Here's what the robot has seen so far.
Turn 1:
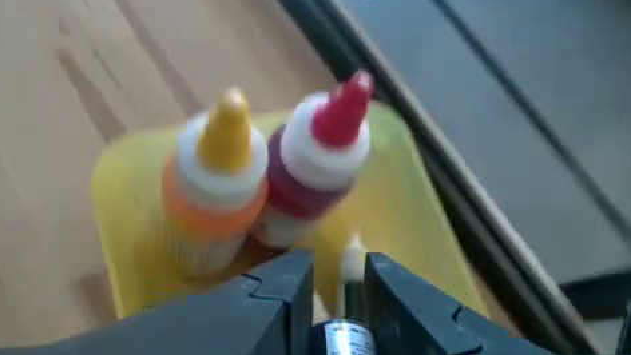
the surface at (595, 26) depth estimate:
204cm
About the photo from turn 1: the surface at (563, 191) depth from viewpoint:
154cm
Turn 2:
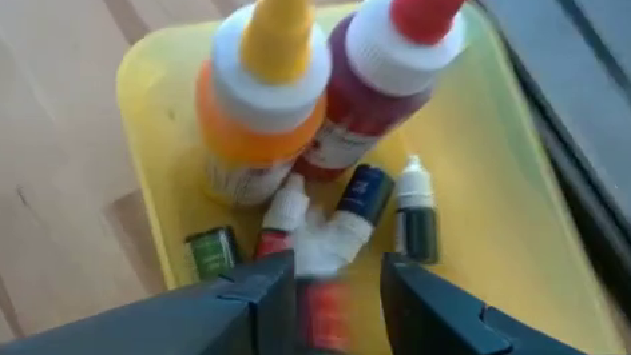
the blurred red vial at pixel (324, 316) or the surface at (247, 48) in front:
the surface at (247, 48)
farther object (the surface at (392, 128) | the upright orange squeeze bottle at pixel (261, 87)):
the surface at (392, 128)
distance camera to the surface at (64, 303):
16cm
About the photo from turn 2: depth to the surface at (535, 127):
22cm
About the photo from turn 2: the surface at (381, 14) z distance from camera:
11cm
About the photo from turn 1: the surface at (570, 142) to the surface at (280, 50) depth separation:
138cm
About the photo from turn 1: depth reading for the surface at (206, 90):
25cm
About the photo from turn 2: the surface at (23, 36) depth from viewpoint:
18cm
